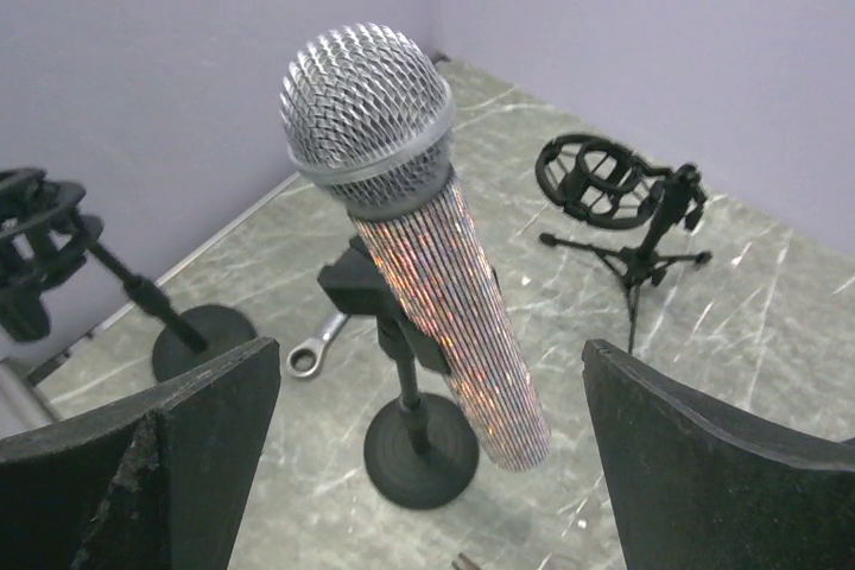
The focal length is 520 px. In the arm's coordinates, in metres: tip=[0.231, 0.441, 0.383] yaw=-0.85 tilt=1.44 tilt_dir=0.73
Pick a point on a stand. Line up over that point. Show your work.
Stand: pixel (416, 445)
Where the gripper would land: (462, 525)
Error right in the image ≈ -0.040 m
Error up in the image ≈ 0.060 m
Image right, in the arm's axes = (cos(yaw), sin(yaw)) = (cos(-0.85), sin(-0.85)) = (0.660, -0.751)
Image up, in the arm's axes = (-sin(yaw), cos(yaw)) = (0.751, 0.660)
Move = error right × image right + error up × image up = -0.040 × (0.660, -0.751) + 0.060 × (0.751, 0.660) = (0.019, 0.070) m
New position = tip + move = (0.231, 0.441) + (0.019, 0.070) = (0.250, 0.511) m
Length of the move = √(0.019² + 0.070²) = 0.073 m
Already lined up (within 0.02 m)? 0.073 ≥ 0.02, so no
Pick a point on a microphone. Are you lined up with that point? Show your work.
Microphone: pixel (445, 273)
Where the gripper would land: (462, 525)
Error right in the image ≈ 0.003 m
Error up in the image ≈ 0.036 m
Image right, in the arm's axes = (cos(yaw), sin(yaw)) = (cos(-0.85), sin(-0.85)) = (0.660, -0.751)
Image up, in the arm's axes = (-sin(yaw), cos(yaw)) = (0.751, 0.660)
Move = error right × image right + error up × image up = 0.003 × (0.660, -0.751) + 0.036 × (0.751, 0.660) = (0.029, 0.022) m
New position = tip + move = (0.231, 0.441) + (0.029, 0.022) = (0.260, 0.463) m
Length of the move = √(0.029² + 0.022²) = 0.036 m
Lined up (within 0.02 m)? 0.036 ≥ 0.02, so no
